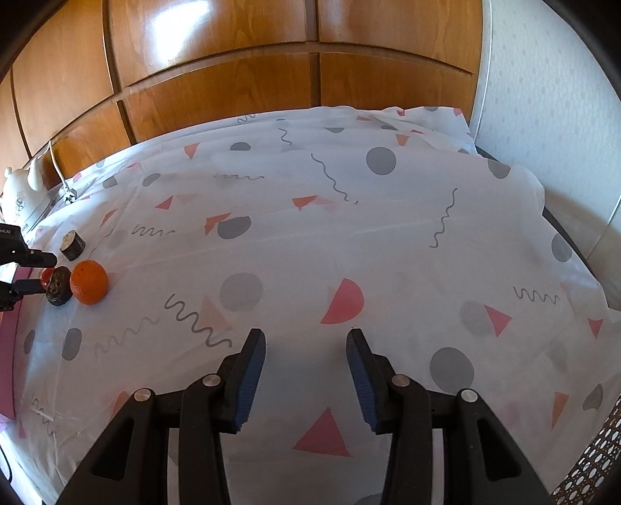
| proximity winner the spot at pixel (349,73) vs the spot at pixel (428,175) | The spot at pixel (428,175). |
| estimated depth of the spot at pixel (141,291) | 15.7 cm. |
| distance between the spot at pixel (135,225) and the spot at pixel (141,291) | 10.8 cm. |
| viewer distance to the spot at pixel (446,326) | 12.8 cm. |
